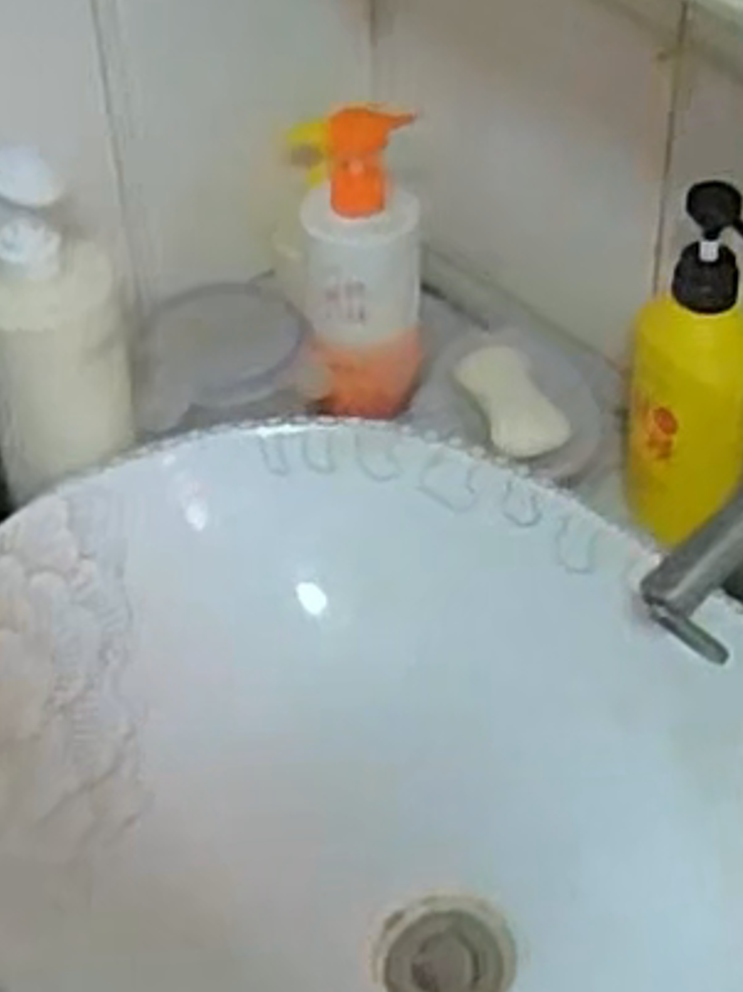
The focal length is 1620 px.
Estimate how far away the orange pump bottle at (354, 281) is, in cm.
99.0
